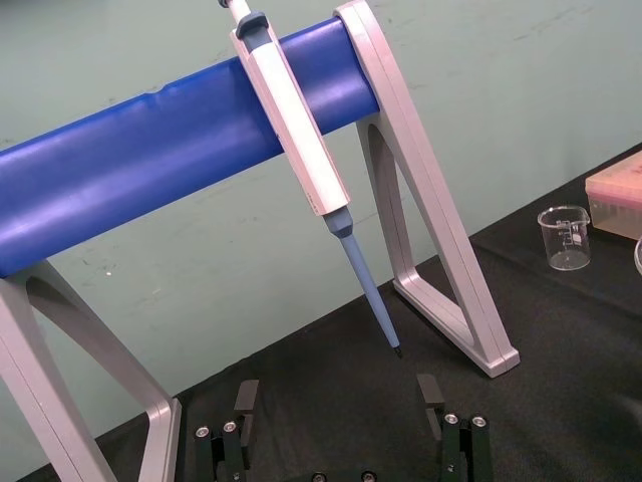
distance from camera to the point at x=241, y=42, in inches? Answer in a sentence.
Seen from the camera, the point at x=241, y=42 lies at a depth of 9.0 inches.
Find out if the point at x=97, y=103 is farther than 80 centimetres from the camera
no
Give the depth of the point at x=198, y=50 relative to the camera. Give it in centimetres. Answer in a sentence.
The distance between the lens and the point at x=198, y=50 is 58.3 centimetres.
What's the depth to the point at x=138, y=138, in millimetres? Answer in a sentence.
The point at x=138, y=138 has a depth from the camera of 253 millimetres.
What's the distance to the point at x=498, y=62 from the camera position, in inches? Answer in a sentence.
From where the picture was taken, the point at x=498, y=62 is about 28.5 inches away.
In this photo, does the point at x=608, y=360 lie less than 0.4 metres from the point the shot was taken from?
yes
